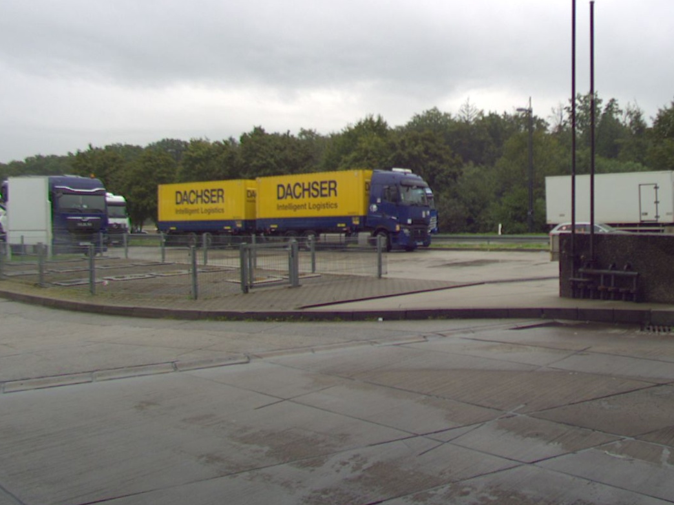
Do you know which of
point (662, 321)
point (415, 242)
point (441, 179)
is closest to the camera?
point (662, 321)

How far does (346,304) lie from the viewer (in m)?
10.4

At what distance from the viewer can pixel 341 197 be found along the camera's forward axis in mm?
32611

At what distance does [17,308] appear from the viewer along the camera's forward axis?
13.3 m

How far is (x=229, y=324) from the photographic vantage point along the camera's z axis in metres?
10.1

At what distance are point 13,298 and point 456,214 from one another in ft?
127

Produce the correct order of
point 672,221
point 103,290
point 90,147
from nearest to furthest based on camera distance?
point 103,290 → point 672,221 → point 90,147

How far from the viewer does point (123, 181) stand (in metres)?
73.3

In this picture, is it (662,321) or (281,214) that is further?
(281,214)

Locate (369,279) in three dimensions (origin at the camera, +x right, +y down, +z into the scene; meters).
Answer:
(0.74, 0.58, 14.57)

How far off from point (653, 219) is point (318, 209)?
18.4 m

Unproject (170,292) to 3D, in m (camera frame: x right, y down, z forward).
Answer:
(-3.15, 0.73, 13.10)

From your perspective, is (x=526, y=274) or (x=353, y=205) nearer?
(x=526, y=274)

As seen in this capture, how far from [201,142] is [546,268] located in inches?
2093

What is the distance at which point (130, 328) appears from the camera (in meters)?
10.1

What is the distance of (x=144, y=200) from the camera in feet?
239

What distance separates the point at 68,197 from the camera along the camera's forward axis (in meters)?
31.3

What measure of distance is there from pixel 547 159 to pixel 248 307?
39.8 metres

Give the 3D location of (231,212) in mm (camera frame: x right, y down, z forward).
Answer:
(-5892, -2278, 38070)

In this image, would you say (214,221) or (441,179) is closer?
(214,221)

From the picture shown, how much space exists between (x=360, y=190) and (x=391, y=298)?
20.8 m

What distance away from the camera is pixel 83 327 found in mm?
10347

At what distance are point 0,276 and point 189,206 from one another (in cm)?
2414
